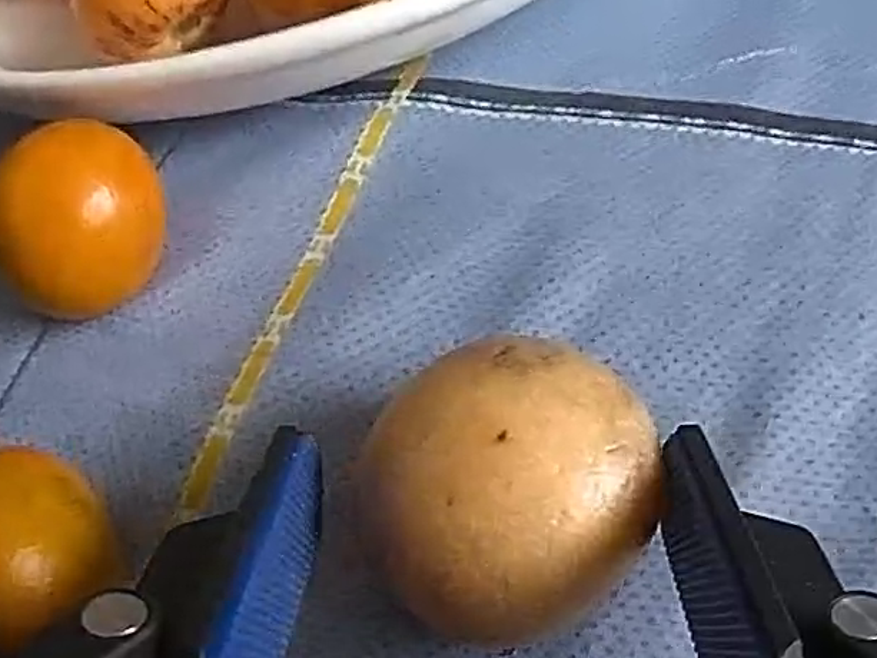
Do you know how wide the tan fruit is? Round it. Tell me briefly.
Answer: The true width of the tan fruit is 0.04 m.
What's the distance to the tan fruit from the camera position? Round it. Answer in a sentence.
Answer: The estimated depth of the tan fruit from the camera is 0.11 m.
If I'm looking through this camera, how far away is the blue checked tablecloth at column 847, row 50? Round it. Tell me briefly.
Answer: The depth of the blue checked tablecloth is 0.19 m.
